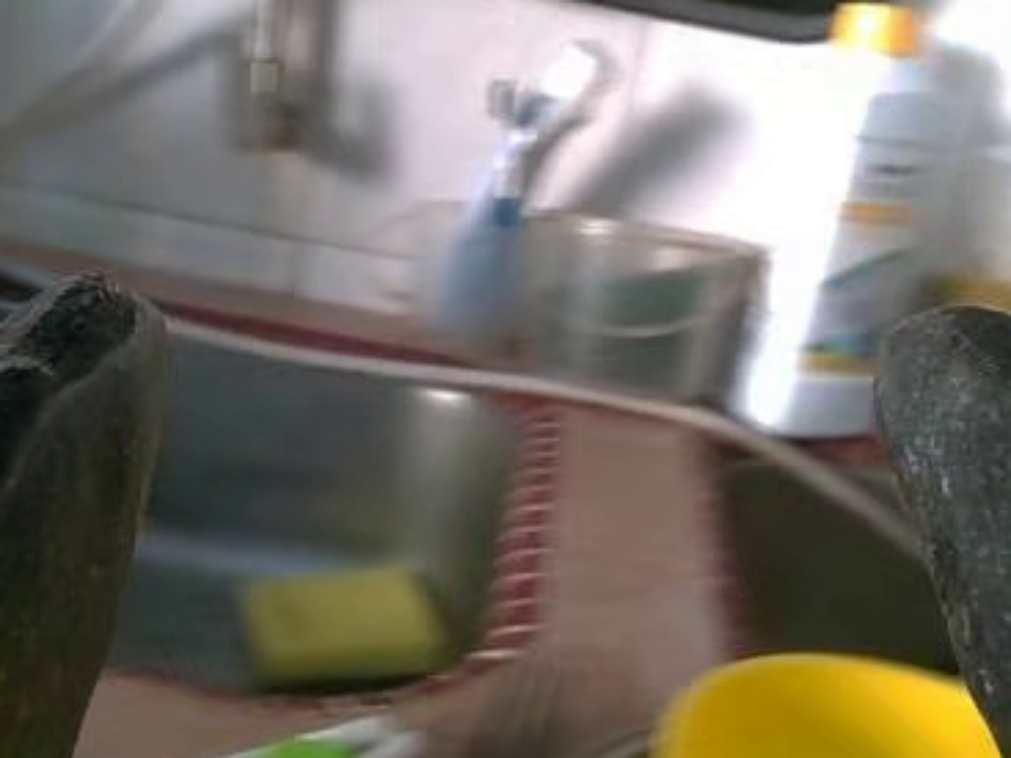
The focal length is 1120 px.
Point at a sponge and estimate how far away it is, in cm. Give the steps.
Pixel: (345, 627)
Endpoints: (245, 633), (440, 619)
Apparent span = √((440 − 245)² + (633 − 619)²) = 196 px
True span ≈ 10.5 cm
Distance from the camera = focal length × true span / apparent span = 1120 × 10.5 / 196 = 60.0 cm
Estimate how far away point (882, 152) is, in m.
0.55
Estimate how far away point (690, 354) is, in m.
0.58
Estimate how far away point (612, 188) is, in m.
0.67
